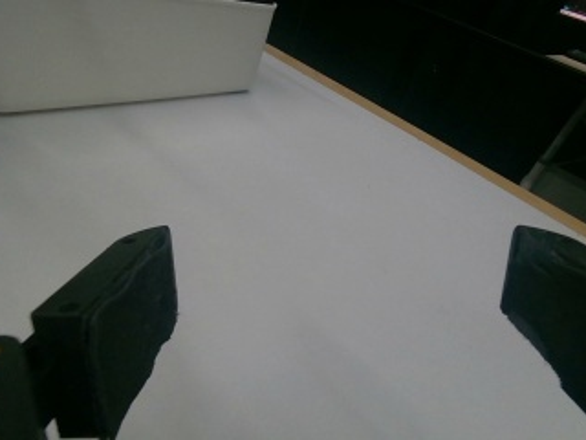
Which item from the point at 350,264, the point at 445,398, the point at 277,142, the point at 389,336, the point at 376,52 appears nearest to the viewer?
the point at 445,398

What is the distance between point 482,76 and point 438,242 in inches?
63.08

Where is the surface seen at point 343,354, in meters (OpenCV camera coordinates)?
(0.026, 0.070, 0.205)

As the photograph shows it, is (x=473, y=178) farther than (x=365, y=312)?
Yes

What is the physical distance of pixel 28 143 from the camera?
0.896ft

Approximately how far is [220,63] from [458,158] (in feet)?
1.078

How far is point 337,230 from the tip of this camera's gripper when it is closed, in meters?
0.180

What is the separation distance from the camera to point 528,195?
19.50 inches

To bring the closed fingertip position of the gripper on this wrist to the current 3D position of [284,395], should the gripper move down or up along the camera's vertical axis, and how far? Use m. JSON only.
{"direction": "down", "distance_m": 0.072}

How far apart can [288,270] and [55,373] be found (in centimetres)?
18.4

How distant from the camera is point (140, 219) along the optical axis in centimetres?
24.5

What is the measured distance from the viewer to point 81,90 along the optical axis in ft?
1.036

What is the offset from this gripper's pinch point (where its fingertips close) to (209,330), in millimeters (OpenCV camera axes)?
(-52, 48, 84)

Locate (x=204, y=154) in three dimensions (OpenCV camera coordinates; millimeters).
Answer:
(-71, -53, 324)

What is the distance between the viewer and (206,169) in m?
0.307

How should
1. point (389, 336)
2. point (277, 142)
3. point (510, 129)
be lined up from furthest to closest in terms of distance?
point (510, 129) → point (277, 142) → point (389, 336)

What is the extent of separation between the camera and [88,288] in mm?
69

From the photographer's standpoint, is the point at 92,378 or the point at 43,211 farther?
the point at 43,211

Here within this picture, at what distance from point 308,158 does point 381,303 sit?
0.557ft

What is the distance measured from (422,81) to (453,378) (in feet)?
4.896

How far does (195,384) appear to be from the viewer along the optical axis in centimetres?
17.3

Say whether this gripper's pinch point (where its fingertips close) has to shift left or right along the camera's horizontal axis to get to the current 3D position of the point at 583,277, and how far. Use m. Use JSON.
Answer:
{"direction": "right", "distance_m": 0.041}

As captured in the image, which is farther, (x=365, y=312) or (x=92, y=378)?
(x=365, y=312)

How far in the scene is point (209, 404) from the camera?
0.168 m

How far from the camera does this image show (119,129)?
320 millimetres

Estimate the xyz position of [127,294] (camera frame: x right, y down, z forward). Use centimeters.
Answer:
(-3.0, 1.3, 7.2)

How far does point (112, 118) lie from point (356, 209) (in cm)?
21.3
